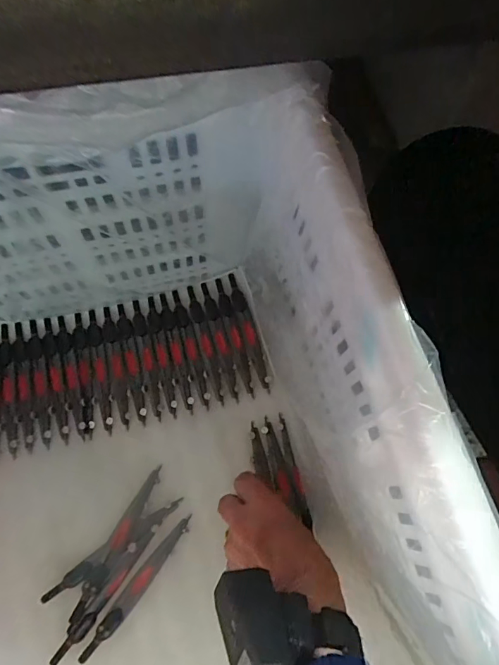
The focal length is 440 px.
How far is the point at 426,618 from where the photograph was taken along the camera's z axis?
0.686 feet

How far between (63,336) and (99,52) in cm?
34.3

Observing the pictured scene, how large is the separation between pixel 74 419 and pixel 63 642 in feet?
0.580

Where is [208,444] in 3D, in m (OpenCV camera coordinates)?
(-0.039, 0.107, 0.417)

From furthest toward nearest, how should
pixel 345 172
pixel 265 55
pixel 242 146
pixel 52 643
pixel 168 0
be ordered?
pixel 52 643 > pixel 242 146 > pixel 345 172 > pixel 265 55 > pixel 168 0

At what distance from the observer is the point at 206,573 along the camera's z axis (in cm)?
37.8

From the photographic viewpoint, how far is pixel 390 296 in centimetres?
20.4

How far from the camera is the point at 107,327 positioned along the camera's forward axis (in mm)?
454

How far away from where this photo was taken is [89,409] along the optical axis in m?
0.418

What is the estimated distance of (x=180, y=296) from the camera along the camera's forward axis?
1.537ft

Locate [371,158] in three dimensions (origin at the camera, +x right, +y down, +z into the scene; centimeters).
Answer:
(9.2, -13.2, 33.1)

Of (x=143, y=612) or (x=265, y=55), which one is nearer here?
(x=265, y=55)

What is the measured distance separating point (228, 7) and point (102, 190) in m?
0.196

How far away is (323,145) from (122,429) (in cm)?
31.0

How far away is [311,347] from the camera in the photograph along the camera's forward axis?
1.004 ft

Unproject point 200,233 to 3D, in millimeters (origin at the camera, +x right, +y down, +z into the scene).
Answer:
(-44, -88, 391)

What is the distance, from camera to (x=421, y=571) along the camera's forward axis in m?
0.210

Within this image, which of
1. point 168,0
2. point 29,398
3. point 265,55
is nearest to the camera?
point 168,0

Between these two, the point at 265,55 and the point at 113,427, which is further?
the point at 113,427

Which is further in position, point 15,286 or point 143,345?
point 143,345

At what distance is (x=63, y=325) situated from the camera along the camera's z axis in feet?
1.450

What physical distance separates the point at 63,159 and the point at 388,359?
230 mm

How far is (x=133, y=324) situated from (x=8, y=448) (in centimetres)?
16.2
